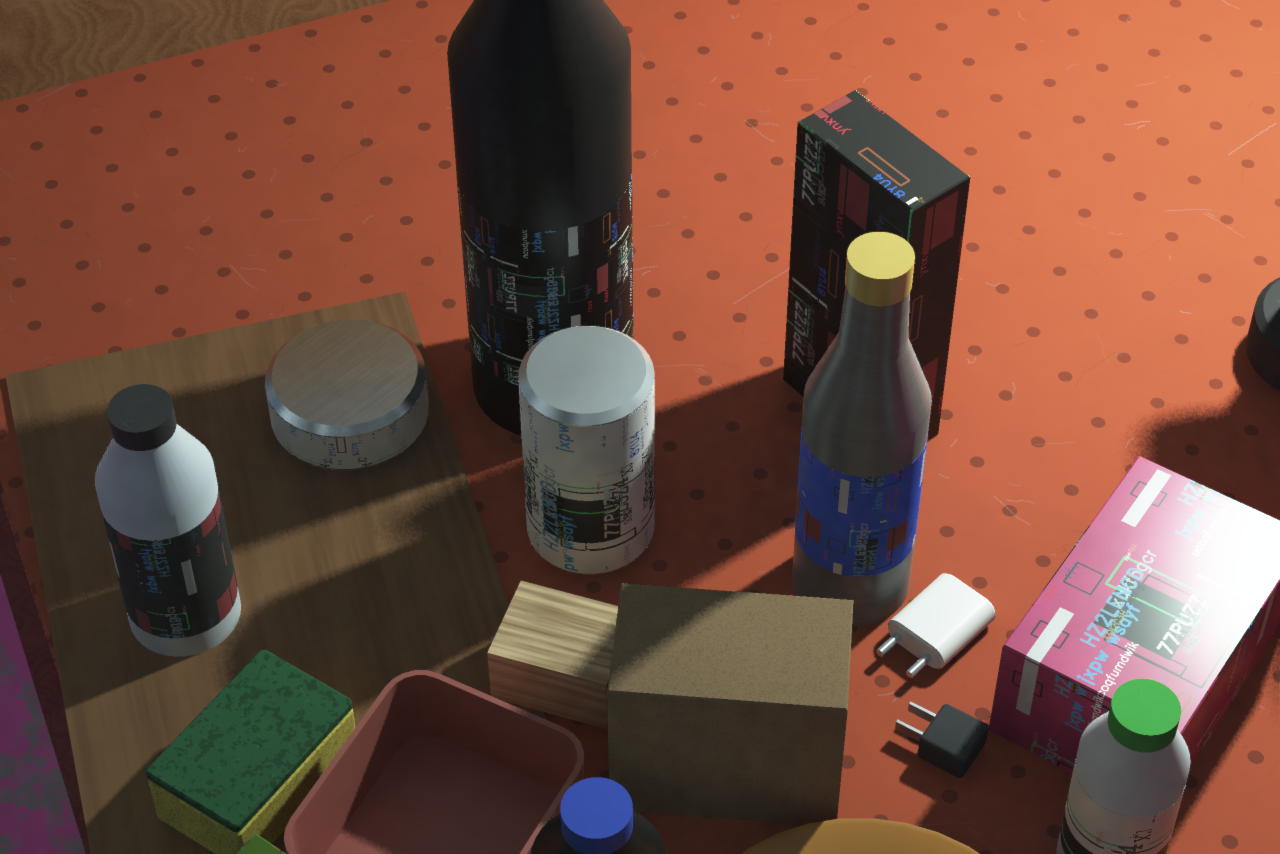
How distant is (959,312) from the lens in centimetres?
143.2

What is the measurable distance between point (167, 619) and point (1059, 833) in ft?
1.448

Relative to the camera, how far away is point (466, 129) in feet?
4.030

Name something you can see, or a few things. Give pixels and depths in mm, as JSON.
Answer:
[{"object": "bottle", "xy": [864, 442], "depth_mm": 1183}, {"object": "box", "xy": [1144, 614], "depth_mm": 1203}]

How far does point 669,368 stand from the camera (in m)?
1.405

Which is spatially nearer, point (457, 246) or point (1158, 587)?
point (1158, 587)

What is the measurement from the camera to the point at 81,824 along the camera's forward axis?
82.53 inches

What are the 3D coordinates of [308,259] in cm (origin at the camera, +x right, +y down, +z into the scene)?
(-18.9, -9.6, 146.2)

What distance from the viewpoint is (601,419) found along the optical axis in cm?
121.9

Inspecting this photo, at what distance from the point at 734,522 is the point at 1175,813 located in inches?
11.60

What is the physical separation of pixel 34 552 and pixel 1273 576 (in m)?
0.622

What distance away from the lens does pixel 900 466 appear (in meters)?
1.201

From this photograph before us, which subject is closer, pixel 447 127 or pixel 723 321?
pixel 723 321

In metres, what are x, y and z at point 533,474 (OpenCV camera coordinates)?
(-0.053, 0.024, 1.267)

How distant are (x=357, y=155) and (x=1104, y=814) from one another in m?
0.633

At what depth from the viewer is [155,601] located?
1239 mm

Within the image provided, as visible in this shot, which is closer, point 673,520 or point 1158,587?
point 1158,587

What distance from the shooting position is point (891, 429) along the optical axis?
1181mm
